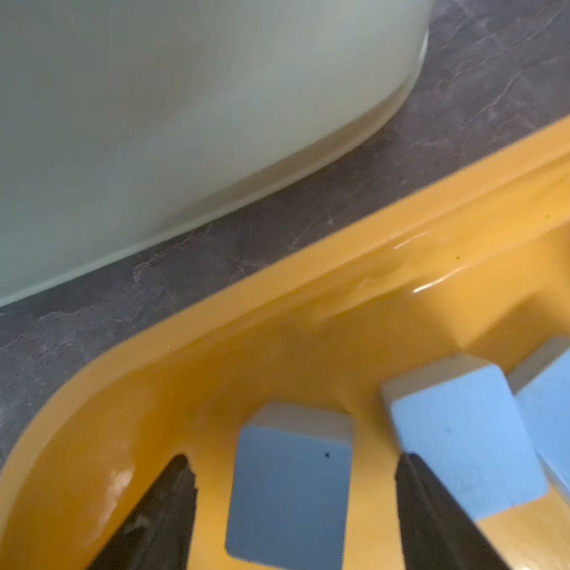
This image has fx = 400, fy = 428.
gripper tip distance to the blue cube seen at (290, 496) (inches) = 0.4
